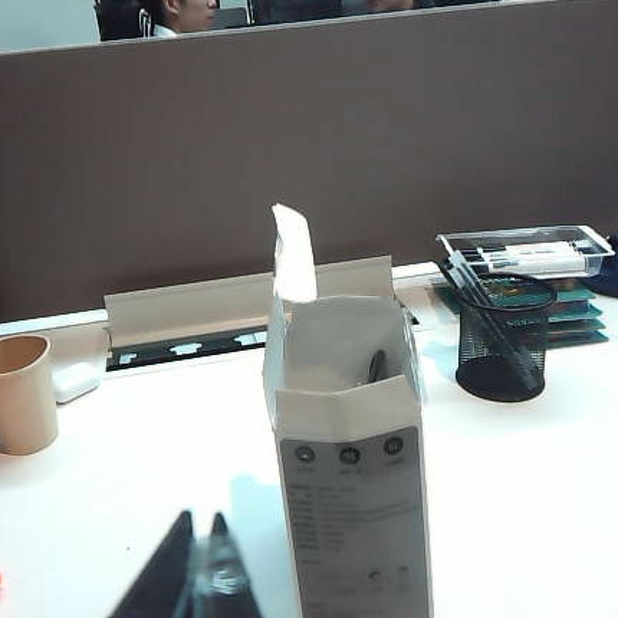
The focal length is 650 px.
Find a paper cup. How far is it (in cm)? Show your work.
Location: (19, 410)
Opposite edges: (0, 339), (48, 443)
Size in pixels = sqrt((48 - 0)**2 + (443 - 339)**2) = 115 px
Real size ~ 10.9 cm
Distance from the camera = focal length * real size / size in pixels = 650 * 10.9 / 115 = 61.6 cm
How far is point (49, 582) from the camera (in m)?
0.466
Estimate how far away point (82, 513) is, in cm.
52.9
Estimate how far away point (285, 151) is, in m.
0.796
